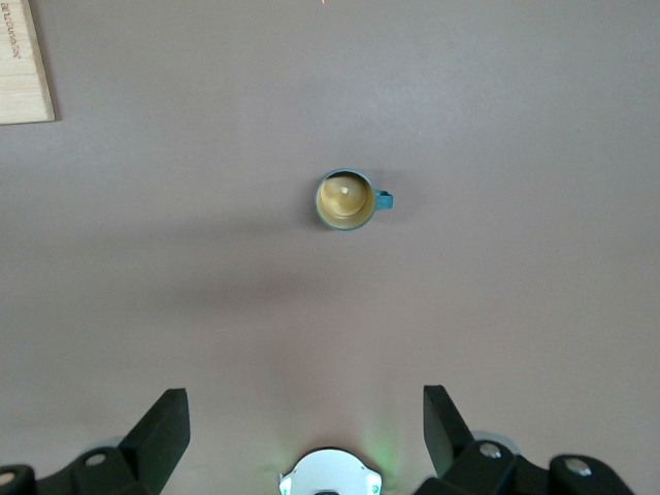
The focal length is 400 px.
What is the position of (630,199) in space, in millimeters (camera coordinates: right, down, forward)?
(456, -76, 605)

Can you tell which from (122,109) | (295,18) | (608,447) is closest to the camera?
(295,18)

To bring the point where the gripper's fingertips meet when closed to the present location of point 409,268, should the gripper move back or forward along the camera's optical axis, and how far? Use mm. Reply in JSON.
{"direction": "forward", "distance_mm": 477}

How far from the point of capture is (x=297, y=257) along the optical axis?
64.1 centimetres

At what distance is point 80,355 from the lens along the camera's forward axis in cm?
69.5

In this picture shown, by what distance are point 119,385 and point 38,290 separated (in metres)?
0.212

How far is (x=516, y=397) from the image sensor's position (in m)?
0.692

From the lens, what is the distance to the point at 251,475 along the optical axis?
29.44 inches

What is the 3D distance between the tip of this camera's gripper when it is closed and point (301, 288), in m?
0.491

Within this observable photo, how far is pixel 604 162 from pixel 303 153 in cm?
45.2

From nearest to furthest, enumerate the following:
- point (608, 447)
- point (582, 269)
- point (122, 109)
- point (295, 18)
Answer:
1. point (295, 18)
2. point (122, 109)
3. point (582, 269)
4. point (608, 447)

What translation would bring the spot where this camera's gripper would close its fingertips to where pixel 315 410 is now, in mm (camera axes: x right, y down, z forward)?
(-20, 229, 546)

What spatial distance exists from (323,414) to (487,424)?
0.293m

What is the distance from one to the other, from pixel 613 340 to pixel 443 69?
52.4cm

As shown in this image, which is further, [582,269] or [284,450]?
[284,450]

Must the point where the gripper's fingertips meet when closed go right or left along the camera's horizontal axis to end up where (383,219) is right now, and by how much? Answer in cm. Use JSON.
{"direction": "right", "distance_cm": 8.9}

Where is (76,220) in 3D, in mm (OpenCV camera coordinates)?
(-411, -47, 635)

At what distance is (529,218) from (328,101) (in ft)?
1.166

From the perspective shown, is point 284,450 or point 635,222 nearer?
point 635,222

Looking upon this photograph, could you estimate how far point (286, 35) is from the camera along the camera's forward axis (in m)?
0.562

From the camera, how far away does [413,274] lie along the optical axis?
2.110ft

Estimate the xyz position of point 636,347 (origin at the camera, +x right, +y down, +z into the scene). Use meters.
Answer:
(0.511, 0.164, 0.663)

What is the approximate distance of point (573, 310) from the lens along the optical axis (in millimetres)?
651

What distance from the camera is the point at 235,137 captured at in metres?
0.598

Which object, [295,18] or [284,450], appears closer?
[295,18]

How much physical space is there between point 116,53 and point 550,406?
90.4 centimetres

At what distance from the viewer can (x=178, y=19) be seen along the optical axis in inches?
22.07
